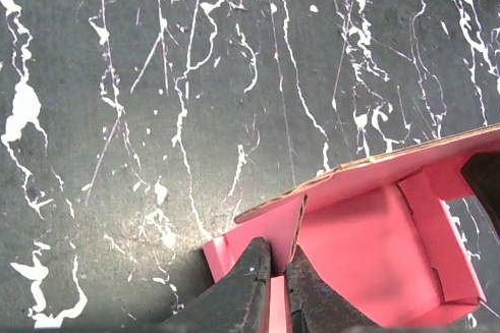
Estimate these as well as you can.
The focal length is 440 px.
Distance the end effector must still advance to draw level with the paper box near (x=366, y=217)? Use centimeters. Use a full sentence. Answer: The paper box near (x=366, y=217) lies ahead of the gripper tips, along the gripper axis, by 5.8 centimetres.
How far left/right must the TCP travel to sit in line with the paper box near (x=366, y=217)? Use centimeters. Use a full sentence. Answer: I need to move sideways to line up with the paper box near (x=366, y=217), and the move is 4.5 centimetres to the right.
